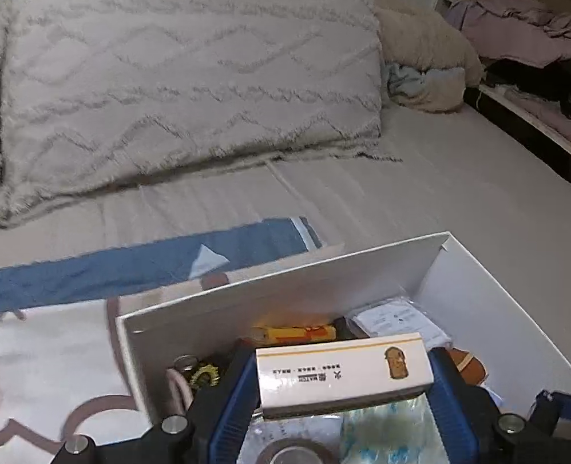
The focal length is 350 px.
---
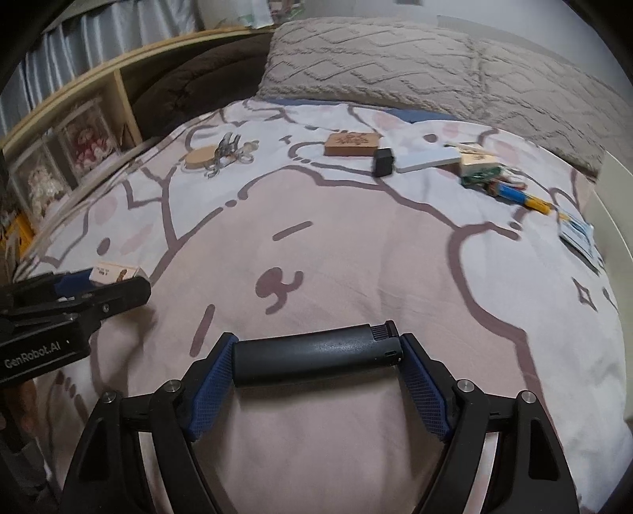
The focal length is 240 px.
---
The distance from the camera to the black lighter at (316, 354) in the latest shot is 10 cm.
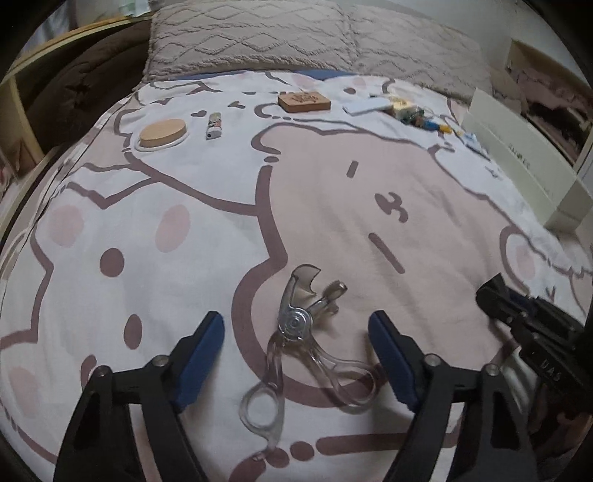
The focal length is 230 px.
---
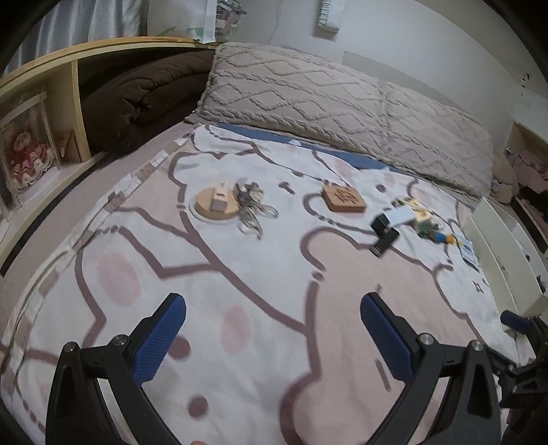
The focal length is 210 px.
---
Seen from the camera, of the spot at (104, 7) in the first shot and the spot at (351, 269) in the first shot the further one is the spot at (104, 7) in the first shot.
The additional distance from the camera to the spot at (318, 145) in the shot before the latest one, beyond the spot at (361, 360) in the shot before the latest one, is 12 cm.
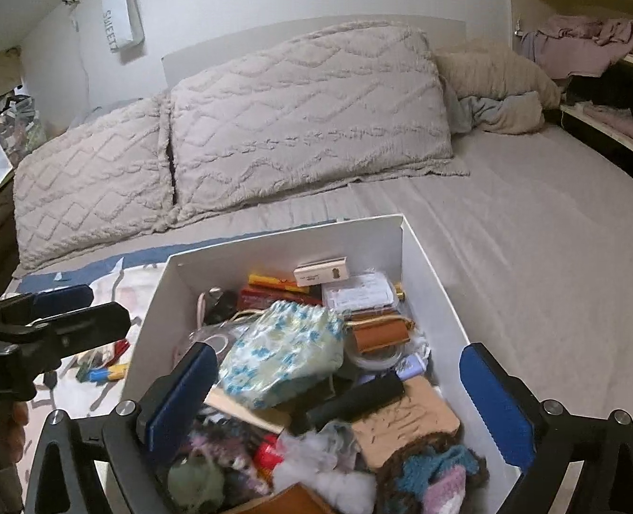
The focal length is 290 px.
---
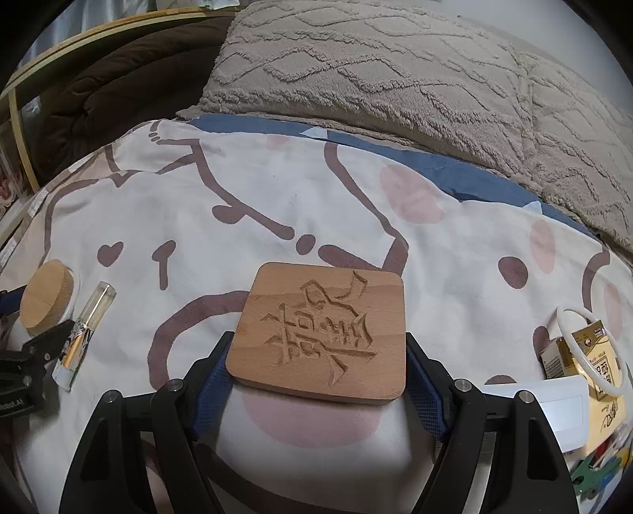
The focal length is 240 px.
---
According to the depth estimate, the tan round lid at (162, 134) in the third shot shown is 22 cm from the camera.
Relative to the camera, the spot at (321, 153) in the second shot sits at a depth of 30 cm.
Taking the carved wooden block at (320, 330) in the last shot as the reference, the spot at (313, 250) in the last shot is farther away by 4 cm.
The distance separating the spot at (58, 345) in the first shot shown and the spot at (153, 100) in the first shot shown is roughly 34 cm.
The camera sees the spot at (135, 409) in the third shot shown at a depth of 8 cm.
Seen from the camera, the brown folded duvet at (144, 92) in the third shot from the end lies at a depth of 33 cm.
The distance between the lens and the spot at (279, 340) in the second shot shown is 11 cm.
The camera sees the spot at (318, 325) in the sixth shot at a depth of 10 cm.
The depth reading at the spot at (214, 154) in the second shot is 31 cm.
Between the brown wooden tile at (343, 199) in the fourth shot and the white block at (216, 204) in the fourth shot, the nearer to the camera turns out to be the white block.
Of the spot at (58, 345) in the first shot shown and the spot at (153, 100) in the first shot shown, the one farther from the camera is the spot at (153, 100) in the first shot shown.
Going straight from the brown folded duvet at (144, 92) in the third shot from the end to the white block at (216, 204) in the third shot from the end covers 37 cm.
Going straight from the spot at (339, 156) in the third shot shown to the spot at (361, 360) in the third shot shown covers 20 cm.
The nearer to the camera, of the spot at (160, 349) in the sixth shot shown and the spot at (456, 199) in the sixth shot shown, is the spot at (160, 349) in the sixth shot shown.
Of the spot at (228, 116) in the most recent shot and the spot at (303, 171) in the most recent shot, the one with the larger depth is the spot at (228, 116) in the most recent shot.
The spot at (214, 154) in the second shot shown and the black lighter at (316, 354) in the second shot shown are 34 cm apart.
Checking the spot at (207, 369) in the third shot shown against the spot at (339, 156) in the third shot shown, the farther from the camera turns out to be the spot at (339, 156) in the third shot shown.
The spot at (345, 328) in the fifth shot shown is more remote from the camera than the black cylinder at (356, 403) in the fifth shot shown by 4 cm.
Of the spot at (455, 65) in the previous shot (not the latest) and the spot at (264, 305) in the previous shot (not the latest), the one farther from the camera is the spot at (455, 65) in the previous shot (not the latest).
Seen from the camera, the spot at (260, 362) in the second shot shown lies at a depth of 10 cm.
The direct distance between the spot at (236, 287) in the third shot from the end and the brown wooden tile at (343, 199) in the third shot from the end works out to 26 cm.
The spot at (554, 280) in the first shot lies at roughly 43 cm from the camera.
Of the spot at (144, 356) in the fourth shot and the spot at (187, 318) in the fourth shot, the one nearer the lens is the spot at (144, 356) in the fourth shot.
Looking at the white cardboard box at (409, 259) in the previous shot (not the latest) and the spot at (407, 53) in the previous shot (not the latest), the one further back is the spot at (407, 53) in the previous shot (not the latest).
